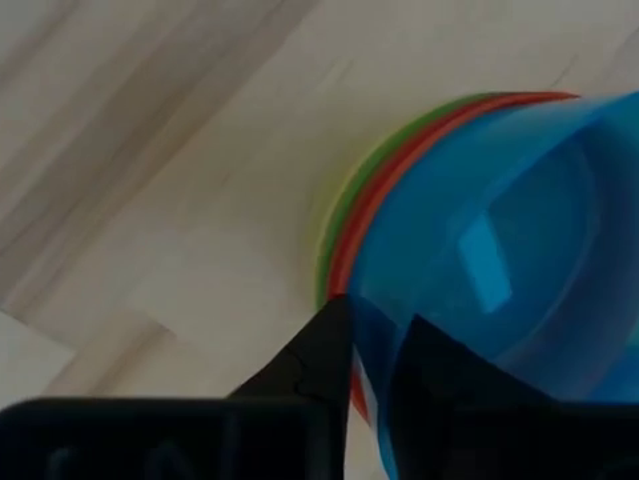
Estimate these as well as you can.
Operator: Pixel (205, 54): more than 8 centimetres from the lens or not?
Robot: yes
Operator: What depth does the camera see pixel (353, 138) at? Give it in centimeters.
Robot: 16.5 centimetres
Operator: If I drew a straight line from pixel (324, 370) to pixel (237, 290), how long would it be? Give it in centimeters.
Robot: 10.5 centimetres
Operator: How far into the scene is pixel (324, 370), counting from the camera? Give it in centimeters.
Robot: 6.6 centimetres
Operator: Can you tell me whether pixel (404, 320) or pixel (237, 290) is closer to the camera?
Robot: pixel (404, 320)
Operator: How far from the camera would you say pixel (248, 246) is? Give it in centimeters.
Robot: 16.3 centimetres
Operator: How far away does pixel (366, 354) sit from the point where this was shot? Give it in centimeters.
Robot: 9.4 centimetres
